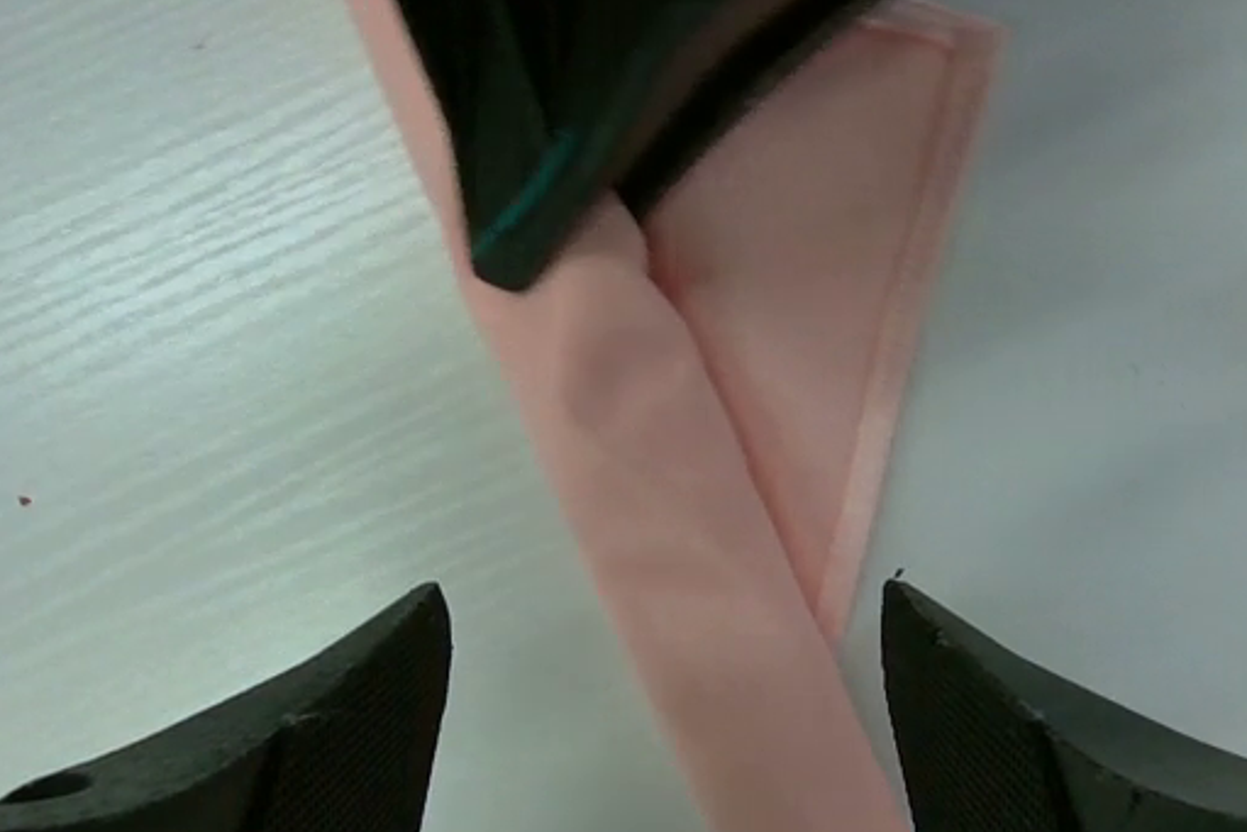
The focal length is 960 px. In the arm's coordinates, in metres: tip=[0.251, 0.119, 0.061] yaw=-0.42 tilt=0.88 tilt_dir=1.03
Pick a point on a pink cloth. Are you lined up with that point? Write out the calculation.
Pink cloth: pixel (706, 362)
Going straight down, the gripper lands at: (632, 586)
Error right in the picture ≈ 0.017 m
Error up in the picture ≈ 0.046 m
Picture right, in the arm's axes = (cos(yaw), sin(yaw)) = (cos(-0.42), sin(-0.42)) = (0.913, -0.408)
Picture up, in the arm's axes = (-sin(yaw), cos(yaw)) = (0.408, 0.913)
Move = error right · picture right + error up · picture up = 0.017 · (0.913, -0.408) + 0.046 · (0.408, 0.913) = (0.034, 0.035) m
Target = tip + move = (0.251, 0.119) + (0.034, 0.035) = (0.285, 0.154) m
Distance to move = √(0.034² + 0.035²) = 0.049 m
Lined up (within 0.02 m)? 0.049 ≥ 0.02, so no
